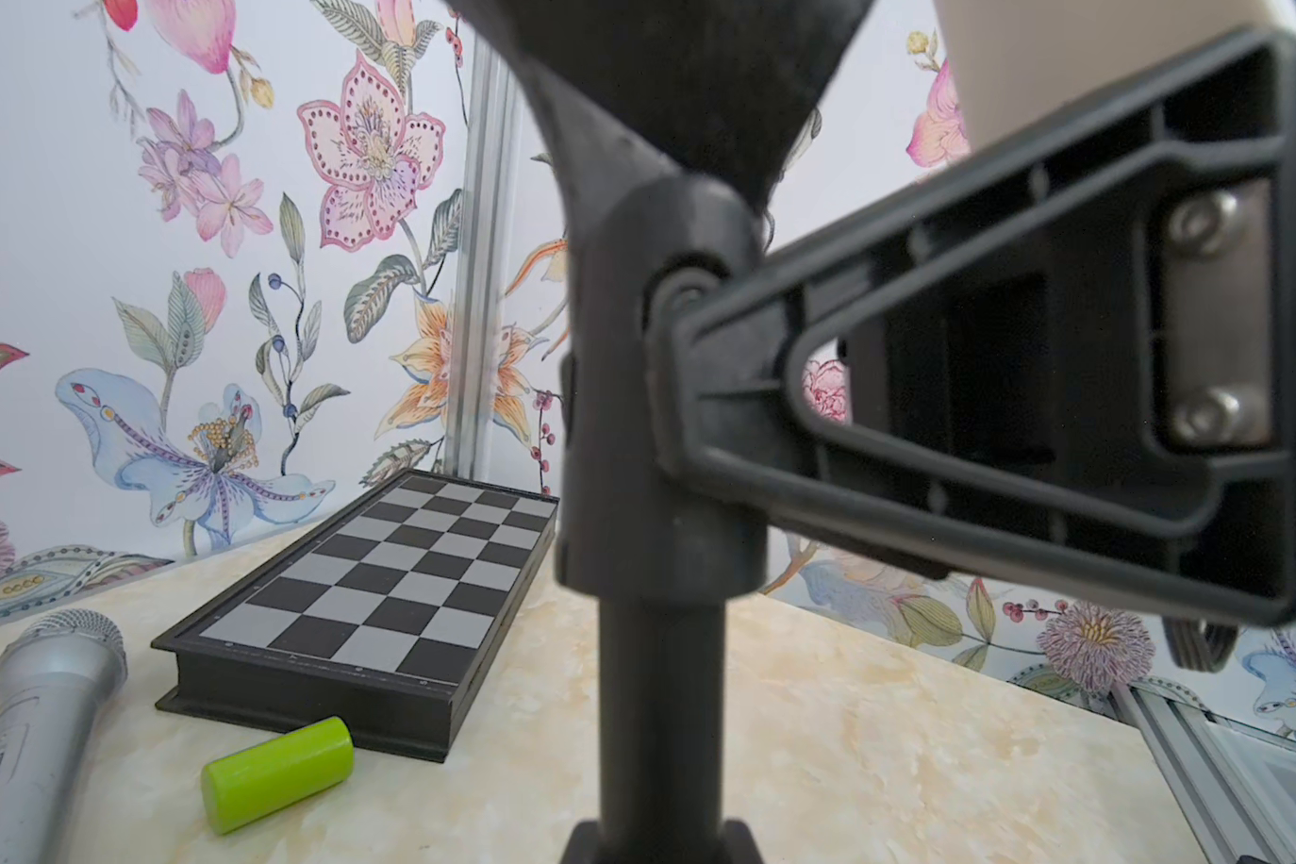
(1) Would you say the glossy lime-green cylinder near [276, 771] is wider than 2 inches?
Solution: No
(2) Farther one, the glossy lime-green cylinder near [276, 771] or the chessboard near [396, 597]?
Solution: The chessboard
(3) please estimate depth for the microphone near [3, 813]
A rough figure will do. Don't use digits.
Solution: Nine inches
